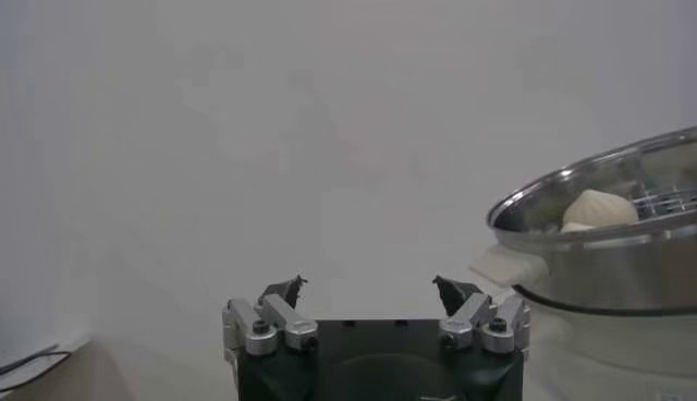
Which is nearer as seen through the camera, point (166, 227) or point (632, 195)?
point (632, 195)

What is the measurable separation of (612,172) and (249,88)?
567 millimetres

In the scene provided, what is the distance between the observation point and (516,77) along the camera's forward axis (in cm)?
67.2

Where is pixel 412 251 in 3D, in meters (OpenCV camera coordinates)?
(0.118, 0.093, 0.683)

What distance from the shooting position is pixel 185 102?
0.623 meters

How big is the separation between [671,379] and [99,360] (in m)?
0.821

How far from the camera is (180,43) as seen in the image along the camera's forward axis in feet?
2.012

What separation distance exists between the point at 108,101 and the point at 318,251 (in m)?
0.448

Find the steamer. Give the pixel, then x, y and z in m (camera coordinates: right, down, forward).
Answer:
(610,251), at (0.202, 0.038, 0.275)

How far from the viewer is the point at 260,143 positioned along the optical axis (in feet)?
2.099

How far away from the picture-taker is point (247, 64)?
2.054 ft

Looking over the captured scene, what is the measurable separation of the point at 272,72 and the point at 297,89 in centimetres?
5.3

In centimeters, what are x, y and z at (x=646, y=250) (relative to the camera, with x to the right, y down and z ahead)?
(21.8, 3.5, 26.1)

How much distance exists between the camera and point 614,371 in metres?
0.319

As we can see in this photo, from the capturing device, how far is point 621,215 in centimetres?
40.3

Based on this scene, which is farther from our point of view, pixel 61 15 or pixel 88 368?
pixel 88 368

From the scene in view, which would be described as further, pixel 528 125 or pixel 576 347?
pixel 528 125

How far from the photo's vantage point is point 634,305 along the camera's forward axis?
0.279m
